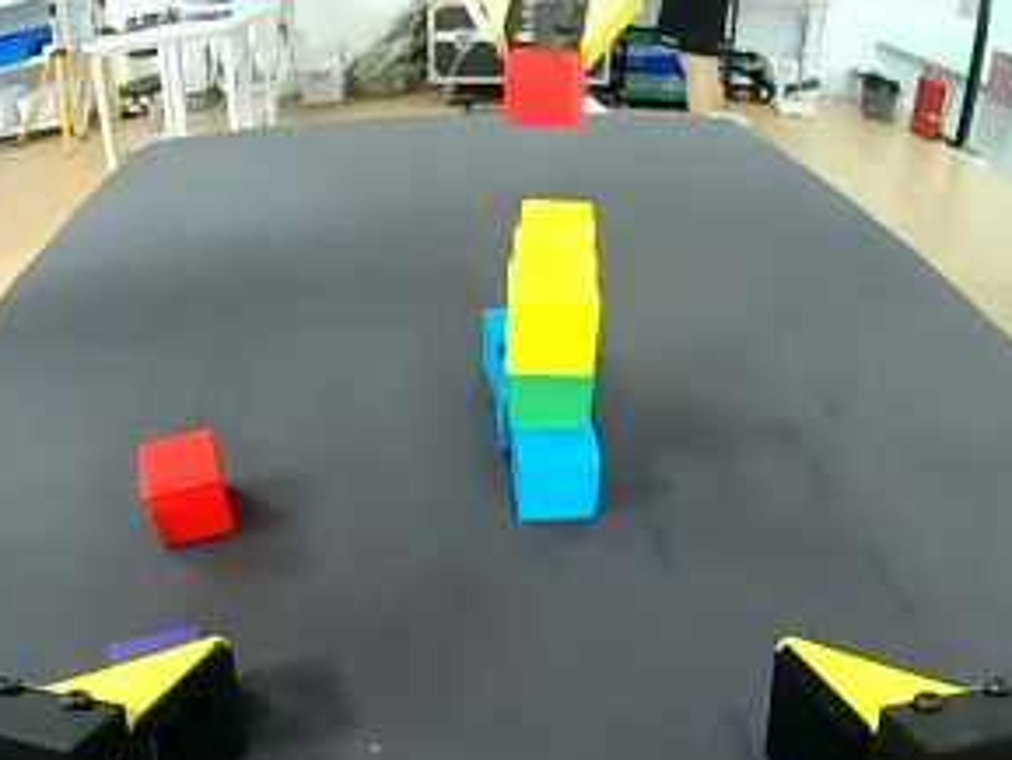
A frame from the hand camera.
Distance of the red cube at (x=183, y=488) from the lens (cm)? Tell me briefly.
The red cube at (x=183, y=488) has a depth from the camera of 24.6 centimeters.
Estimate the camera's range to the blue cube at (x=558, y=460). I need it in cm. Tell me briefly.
Seen from the camera, the blue cube at (x=558, y=460) lies at a depth of 27.0 centimeters.
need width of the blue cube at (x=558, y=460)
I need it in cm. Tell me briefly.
Measured across, the blue cube at (x=558, y=460) comes to 3.2 centimeters.
